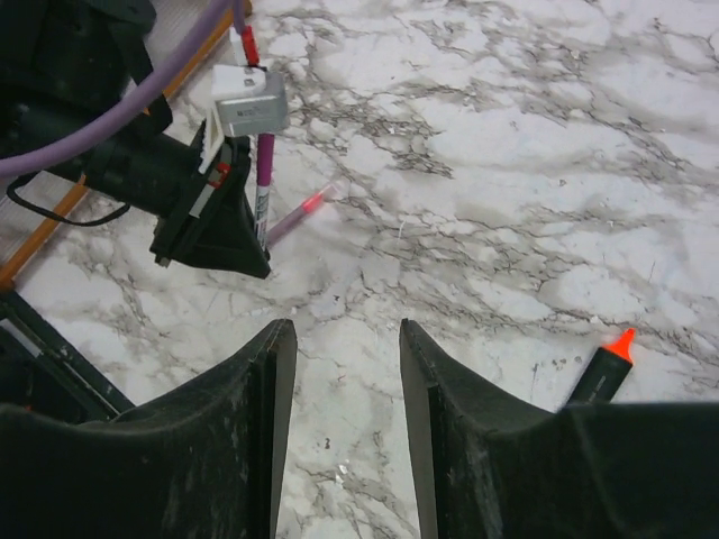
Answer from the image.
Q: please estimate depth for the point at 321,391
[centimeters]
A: It's about 41.7 cm away.
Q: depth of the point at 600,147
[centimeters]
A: Approximately 41.9 cm.
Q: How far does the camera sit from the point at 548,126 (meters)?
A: Around 0.439 m.
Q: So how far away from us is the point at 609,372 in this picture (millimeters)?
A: Its depth is about 346 mm.
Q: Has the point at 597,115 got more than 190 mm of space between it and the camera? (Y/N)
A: Y
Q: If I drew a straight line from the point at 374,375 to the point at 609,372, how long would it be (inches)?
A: Straight line: 7.7 in.
